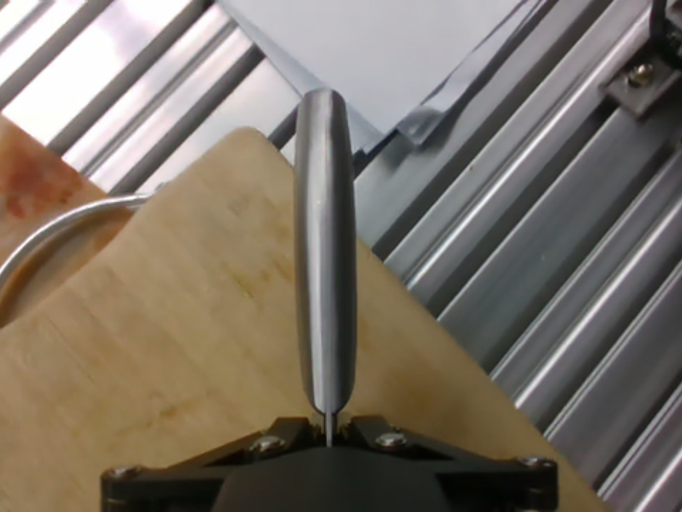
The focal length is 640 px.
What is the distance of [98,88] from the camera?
332mm

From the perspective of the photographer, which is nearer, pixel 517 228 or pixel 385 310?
pixel 385 310

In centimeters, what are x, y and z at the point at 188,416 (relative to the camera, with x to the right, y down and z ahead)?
(-7.0, 7.4, 29.7)

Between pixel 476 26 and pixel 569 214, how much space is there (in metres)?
0.110

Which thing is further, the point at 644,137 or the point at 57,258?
the point at 644,137

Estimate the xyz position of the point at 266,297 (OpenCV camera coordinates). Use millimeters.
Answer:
(-36, 20, 305)

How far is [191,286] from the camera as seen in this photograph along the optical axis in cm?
30.5

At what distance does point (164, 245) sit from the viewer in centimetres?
30.7

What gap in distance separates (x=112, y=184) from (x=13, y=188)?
1.88 inches

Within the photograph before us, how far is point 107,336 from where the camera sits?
0.300 metres

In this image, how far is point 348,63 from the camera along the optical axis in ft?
1.077

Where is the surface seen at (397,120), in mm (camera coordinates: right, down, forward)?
(28, -69, 325)

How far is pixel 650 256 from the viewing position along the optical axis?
0.333 m

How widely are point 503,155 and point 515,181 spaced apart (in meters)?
0.015

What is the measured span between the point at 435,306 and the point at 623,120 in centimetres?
14.2

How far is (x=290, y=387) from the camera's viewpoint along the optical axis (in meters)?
0.300

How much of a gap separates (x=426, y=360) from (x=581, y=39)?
193mm

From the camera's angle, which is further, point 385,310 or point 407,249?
point 407,249

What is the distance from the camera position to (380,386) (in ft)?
0.991

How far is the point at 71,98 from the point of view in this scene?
331 millimetres

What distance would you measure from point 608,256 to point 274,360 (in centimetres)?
17.9
